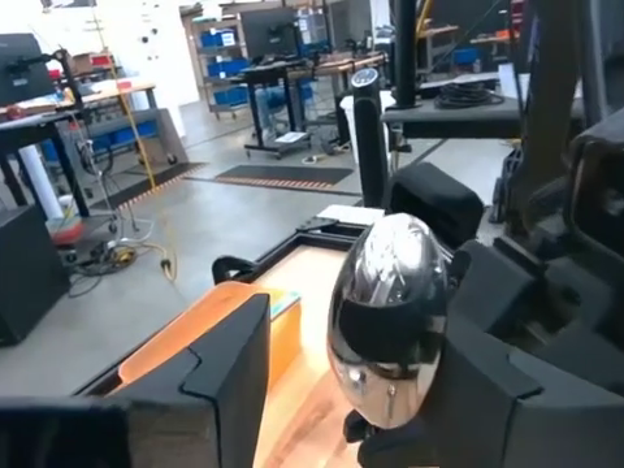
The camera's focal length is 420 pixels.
**Question:** Find the depth of pixel (x=115, y=290). Reply in plain English.
**Answer:** Looks like 2.48 m.

**Question:** For pixel (x=473, y=233) and pixel (x=614, y=168), which is farther from the camera? Reply in plain English.
**Answer:** Pixel (x=473, y=233) is further.

**Question:** Of pixel (x=11, y=211) and pixel (x=134, y=100), which one is farther from the camera? Reply in plain English.
**Answer:** It's pixel (x=134, y=100).

**Question:** What's the distance to pixel (x=564, y=212) from the camera position? Reply in plain English.
**Answer:** Looks like 0.16 m.

**Question:** Please estimate how far pixel (x=473, y=233) lies from pixel (x=115, y=290). Reply in plain English.
**Answer:** 2.63 m or so.

**Question:** How far into the scene is pixel (x=349, y=168), counting from the camera? Reply in plain English.
**Answer:** Depth: 4.02 m.

**Question:** Let me check the distance from pixel (x=564, y=212) to pixel (x=134, y=100). Reply in plain English.
**Answer:** 5.22 m

